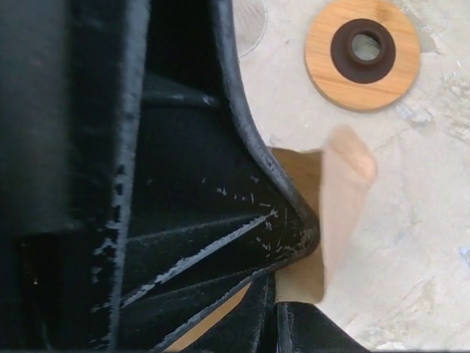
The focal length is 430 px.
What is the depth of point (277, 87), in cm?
45.0
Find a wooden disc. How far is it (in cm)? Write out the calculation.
Pixel: (360, 97)
Endpoints: (307, 70), (415, 35)
Apparent size = sqrt((415 - 307)^2 + (70 - 35)^2) = 114 px
Real size ≈ 12.0 cm
Distance from the camera = focal length * real size / apparent size = 430 * 12.0 / 114 = 45.3 cm
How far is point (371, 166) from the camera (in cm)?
45.3
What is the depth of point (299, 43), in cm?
45.2
